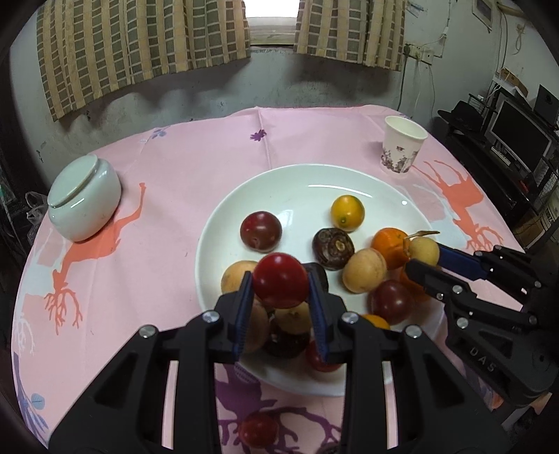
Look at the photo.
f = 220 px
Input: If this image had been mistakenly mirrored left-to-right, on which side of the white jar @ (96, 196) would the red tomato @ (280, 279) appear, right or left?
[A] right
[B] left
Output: [B]
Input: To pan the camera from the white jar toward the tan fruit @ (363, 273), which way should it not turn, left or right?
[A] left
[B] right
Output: [A]
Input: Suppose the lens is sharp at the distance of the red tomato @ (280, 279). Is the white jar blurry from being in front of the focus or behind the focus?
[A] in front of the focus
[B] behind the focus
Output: [B]
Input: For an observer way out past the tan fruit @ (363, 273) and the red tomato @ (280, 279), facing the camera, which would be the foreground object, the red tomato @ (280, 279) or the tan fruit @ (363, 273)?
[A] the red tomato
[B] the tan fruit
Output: [B]
